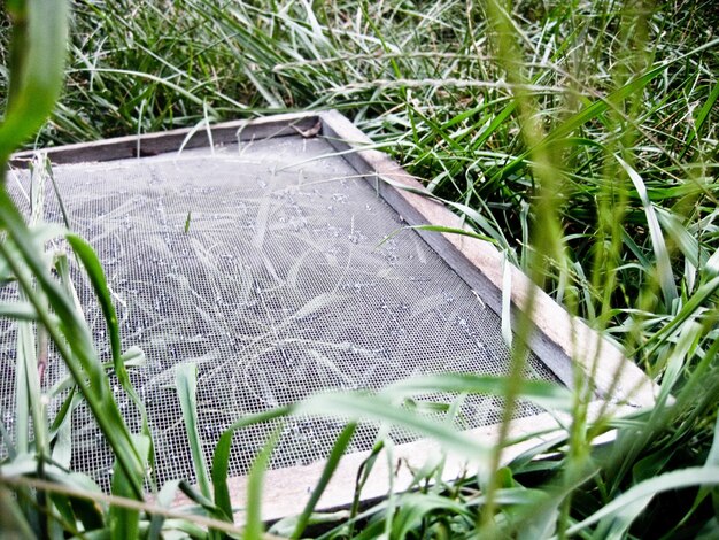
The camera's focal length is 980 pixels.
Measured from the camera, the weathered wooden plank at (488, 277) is 98.8 cm away.
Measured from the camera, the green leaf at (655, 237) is 93.6 cm away.
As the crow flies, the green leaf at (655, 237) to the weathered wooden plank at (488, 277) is 16.5 cm.
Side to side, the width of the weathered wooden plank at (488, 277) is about 3.8 cm.
